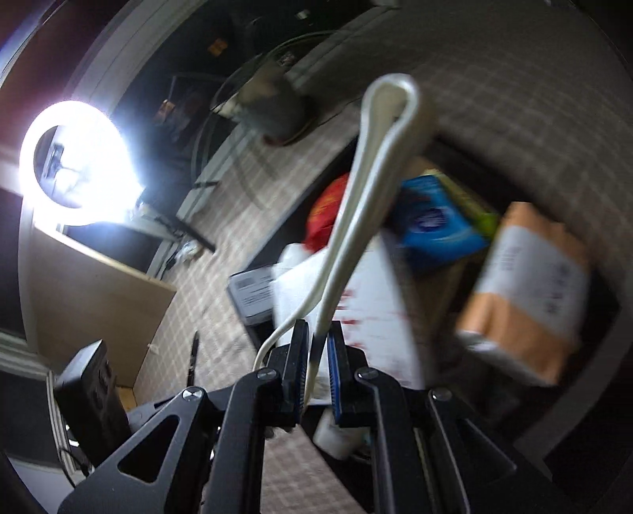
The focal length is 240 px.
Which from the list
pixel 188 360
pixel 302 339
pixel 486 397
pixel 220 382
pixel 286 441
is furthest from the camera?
pixel 188 360

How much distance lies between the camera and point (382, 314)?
15.1 centimetres

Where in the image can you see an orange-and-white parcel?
(530, 293)

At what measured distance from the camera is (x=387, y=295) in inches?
5.98

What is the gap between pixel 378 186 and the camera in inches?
2.61

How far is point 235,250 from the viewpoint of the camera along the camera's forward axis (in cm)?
40.3

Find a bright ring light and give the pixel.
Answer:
(75, 162)

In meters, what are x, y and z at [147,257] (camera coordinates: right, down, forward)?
(-0.470, -0.014, 0.560)

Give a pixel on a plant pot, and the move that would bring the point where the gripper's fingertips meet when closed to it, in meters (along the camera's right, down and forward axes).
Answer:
(273,106), offset (-0.072, -0.290, 0.207)

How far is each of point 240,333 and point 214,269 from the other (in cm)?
14.2

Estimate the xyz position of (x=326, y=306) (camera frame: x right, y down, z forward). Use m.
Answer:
(0.004, 0.018, 0.098)

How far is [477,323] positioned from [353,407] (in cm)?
10.1

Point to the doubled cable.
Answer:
[356,205]

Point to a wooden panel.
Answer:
(99, 308)

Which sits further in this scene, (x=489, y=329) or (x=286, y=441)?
(x=286, y=441)

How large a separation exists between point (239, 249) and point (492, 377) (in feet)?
1.286

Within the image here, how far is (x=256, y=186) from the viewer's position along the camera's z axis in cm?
41.6

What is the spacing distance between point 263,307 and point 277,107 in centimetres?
31.2

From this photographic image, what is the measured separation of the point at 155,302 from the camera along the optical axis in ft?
1.610

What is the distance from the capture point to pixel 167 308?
51.7cm

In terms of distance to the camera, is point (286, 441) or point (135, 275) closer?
point (286, 441)

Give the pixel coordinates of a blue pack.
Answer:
(435, 221)

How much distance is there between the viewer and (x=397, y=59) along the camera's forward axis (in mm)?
315
